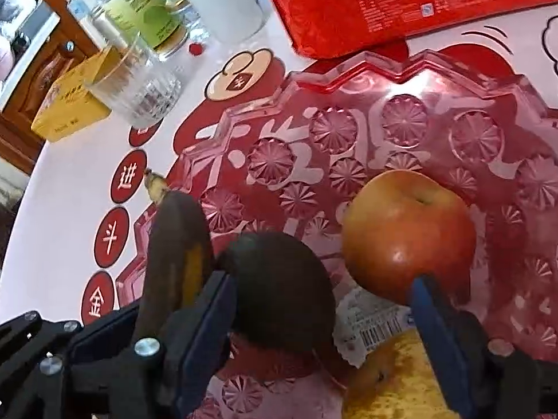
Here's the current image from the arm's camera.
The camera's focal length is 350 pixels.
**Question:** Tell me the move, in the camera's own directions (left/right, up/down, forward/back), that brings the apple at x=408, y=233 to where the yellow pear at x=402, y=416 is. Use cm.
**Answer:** Left 0.7 centimetres / down 6.6 centimetres / back 3.9 centimetres.

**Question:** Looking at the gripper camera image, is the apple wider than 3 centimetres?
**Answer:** Yes.

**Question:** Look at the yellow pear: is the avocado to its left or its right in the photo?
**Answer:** Left.

